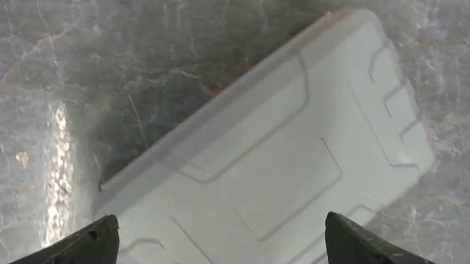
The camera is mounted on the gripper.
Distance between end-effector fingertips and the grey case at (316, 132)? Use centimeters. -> Around 9.1 cm
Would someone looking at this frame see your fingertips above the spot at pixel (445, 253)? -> Yes
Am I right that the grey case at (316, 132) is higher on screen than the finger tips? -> Yes
